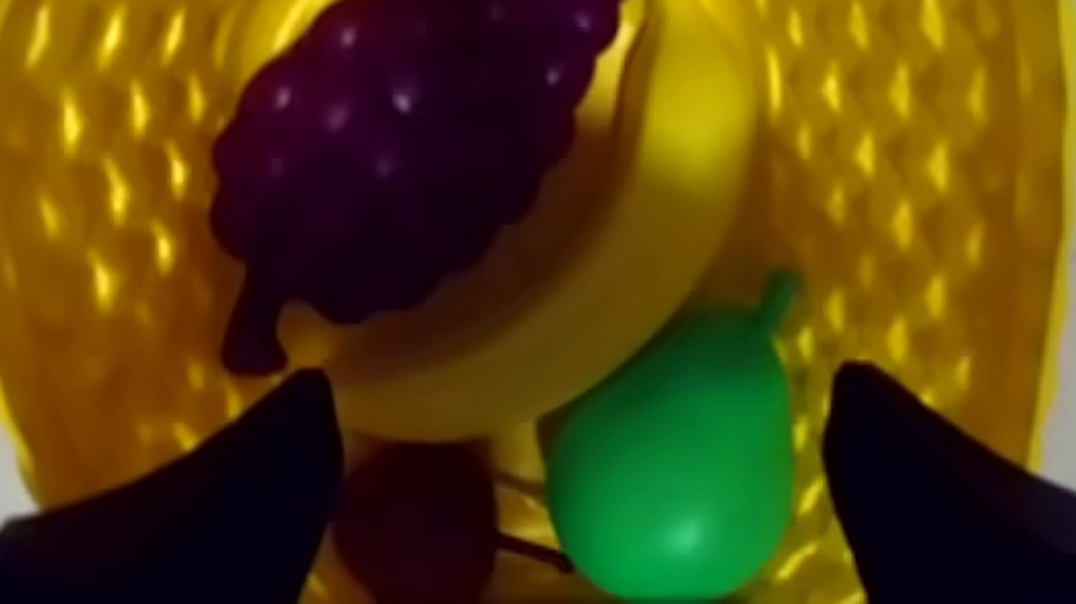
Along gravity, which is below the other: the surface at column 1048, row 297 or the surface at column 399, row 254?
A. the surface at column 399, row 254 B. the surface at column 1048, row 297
A. the surface at column 399, row 254
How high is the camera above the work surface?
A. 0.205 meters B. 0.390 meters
A. 0.205 meters
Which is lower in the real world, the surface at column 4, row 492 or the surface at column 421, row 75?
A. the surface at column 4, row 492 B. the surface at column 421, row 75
A. the surface at column 4, row 492
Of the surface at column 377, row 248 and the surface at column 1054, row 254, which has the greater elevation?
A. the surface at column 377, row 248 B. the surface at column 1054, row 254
B. the surface at column 1054, row 254
